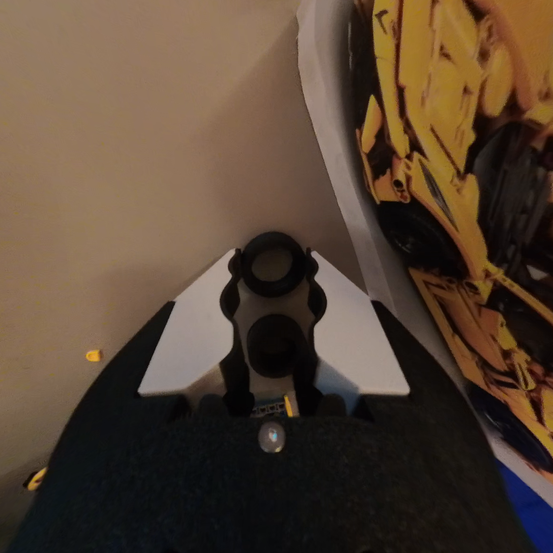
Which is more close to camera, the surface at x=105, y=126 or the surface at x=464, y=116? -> surface at x=464, y=116
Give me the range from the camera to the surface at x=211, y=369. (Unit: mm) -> 67
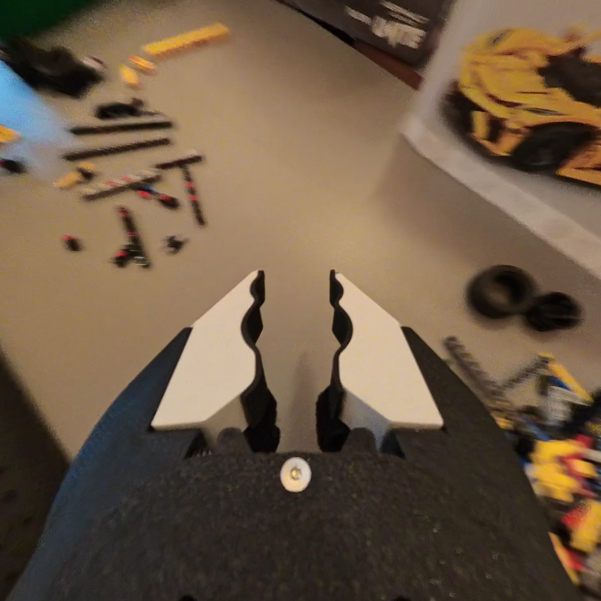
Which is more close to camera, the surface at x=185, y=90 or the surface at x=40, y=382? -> surface at x=40, y=382
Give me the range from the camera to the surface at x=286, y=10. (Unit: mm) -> 326
